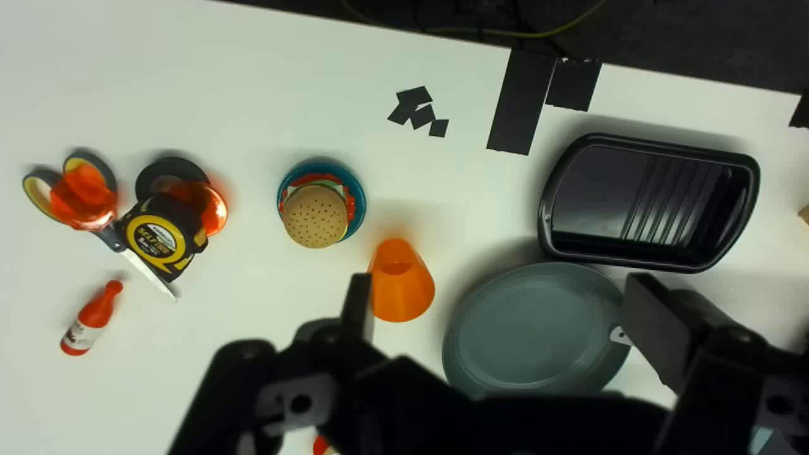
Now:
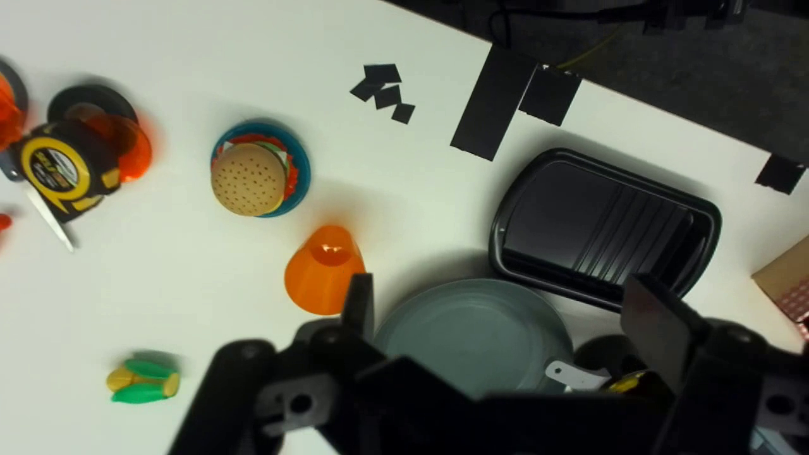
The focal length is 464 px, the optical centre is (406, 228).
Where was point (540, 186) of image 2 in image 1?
[577, 169]
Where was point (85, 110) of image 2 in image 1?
[165, 182]
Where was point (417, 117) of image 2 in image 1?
[452, 129]
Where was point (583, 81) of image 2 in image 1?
[603, 65]
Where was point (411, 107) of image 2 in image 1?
[445, 121]
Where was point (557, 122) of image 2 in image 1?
[584, 108]
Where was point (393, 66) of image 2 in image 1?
[423, 87]
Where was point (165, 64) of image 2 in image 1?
[224, 128]
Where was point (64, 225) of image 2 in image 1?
[169, 283]
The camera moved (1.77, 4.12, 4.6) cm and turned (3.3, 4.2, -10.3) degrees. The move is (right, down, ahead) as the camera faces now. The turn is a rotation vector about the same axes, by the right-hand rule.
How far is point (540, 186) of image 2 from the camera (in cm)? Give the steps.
Same point in image 1: (577, 169)
Lens distortion: small
Corrected for the turn = (577, 169) rotated by (-3.3, -4.2, 10.3) degrees = (544, 225)
Shift in y = 225 - 186 = 39 px
Pixels from centre = 225 - 228 = -3 px
Depth = (focal length · move down - pixels from centre · move ahead) / shift = (464 · 4.12 - (-3) · 4.6) / 39 = (1911.68 - (-13.8)) / 39 = 1925.48 / 39 = 49.4 cm
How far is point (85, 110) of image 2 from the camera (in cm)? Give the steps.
Same point in image 1: (165, 182)
Lens distortion: small
Corrected for the turn = (165, 182) rotated by (-3.3, -4.2, 10.3) degrees = (132, 161)
Shift in y = 161 - 110 = 51 px
Pixels from centre = 161 - 228 = -67 px
Depth = (focal length · move down - pixels from centre · move ahead) / shift = (464 · 4.12 - (-67) · 4.6) / 51 = (1911.68 - (-308.2)) / 51 = 2219.88 / 51 = 43.5 cm
